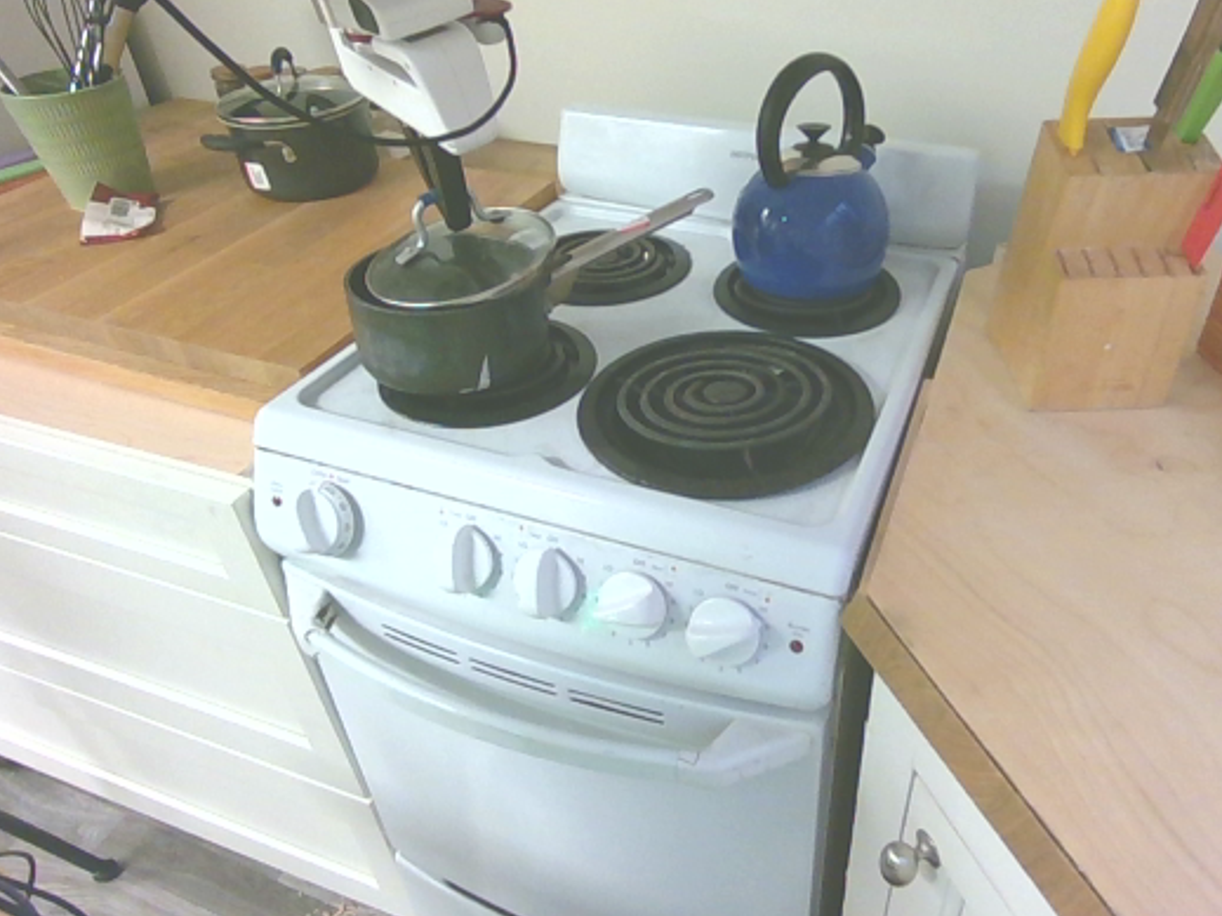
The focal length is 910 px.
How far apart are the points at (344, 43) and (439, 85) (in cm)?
16.8
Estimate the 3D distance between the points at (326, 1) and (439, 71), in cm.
9.3
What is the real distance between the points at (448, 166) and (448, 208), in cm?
3.6
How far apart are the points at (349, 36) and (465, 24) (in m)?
0.10
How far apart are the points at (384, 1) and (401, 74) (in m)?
0.07
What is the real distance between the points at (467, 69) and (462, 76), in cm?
0.6
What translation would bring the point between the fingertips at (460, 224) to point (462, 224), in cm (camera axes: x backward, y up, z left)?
0.8, -0.1, -0.4
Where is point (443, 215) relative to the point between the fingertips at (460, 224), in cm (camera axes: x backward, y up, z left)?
1.4, 0.5, 0.9
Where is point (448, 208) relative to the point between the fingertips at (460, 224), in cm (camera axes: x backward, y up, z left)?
2.6, 0.8, 0.2
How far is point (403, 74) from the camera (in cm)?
62.2
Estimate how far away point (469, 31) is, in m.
0.59
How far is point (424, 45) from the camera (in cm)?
57.4
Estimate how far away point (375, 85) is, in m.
0.68
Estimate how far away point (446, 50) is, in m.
0.58
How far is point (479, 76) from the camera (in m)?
0.59
